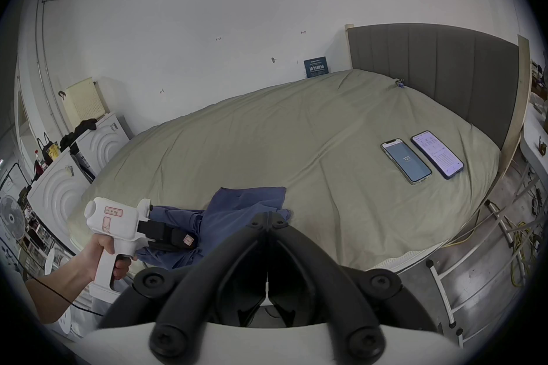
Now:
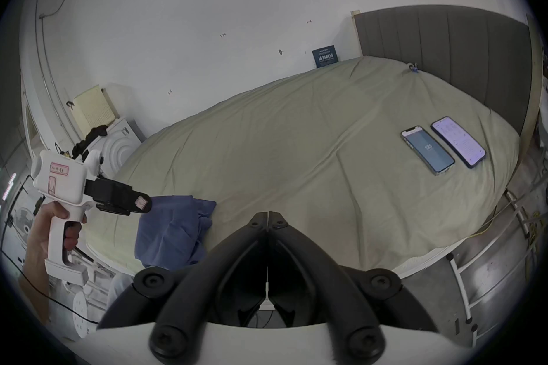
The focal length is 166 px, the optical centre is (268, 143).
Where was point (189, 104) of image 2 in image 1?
[180, 105]
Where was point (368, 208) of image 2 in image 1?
[346, 211]
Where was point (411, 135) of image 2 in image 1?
[390, 147]
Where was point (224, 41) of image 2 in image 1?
[219, 45]
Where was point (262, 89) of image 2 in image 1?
[253, 95]
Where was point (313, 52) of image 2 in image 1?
[305, 62]
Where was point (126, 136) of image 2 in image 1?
[115, 132]
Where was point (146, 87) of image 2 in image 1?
[139, 84]
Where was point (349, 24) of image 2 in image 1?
[342, 37]
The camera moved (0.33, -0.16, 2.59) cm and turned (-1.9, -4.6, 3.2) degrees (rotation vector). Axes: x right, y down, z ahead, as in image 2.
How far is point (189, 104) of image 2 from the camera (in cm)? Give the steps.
Same point in image 1: (180, 105)
Lens distortion: too large to triangulate
Depth ~ 131.0 cm
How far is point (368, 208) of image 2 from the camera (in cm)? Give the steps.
Same point in image 1: (346, 211)
Lens distortion: too large to triangulate
Depth ~ 23.0 cm
